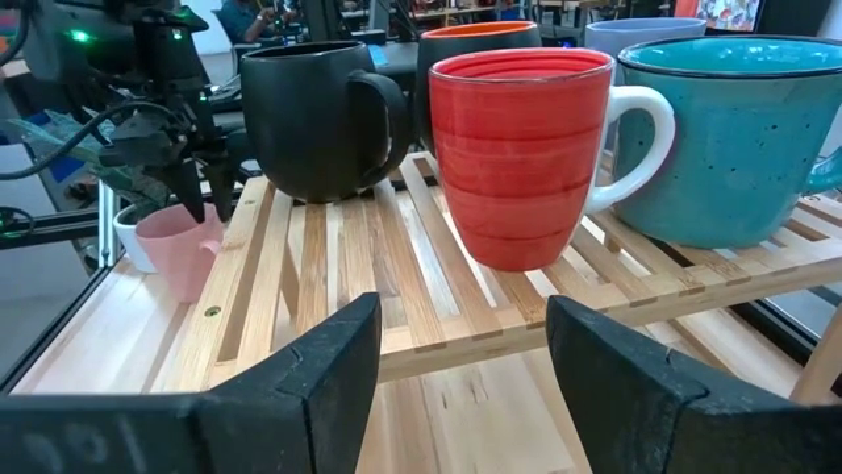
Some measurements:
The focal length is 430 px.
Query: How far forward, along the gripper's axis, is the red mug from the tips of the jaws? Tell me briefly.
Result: Around 9.8 centimeters forward.
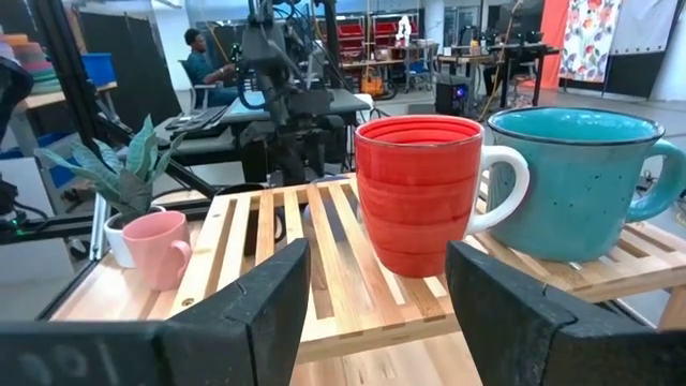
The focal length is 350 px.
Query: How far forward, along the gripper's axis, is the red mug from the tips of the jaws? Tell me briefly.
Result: Around 11.3 centimeters forward.
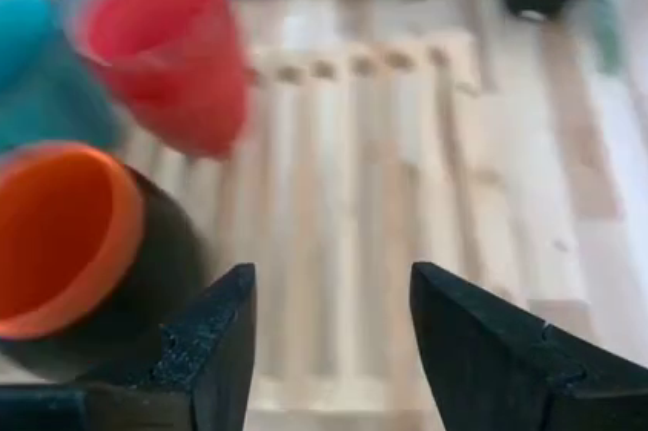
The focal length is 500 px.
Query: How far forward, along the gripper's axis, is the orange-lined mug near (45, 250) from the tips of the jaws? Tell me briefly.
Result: Around 14.5 centimeters forward.
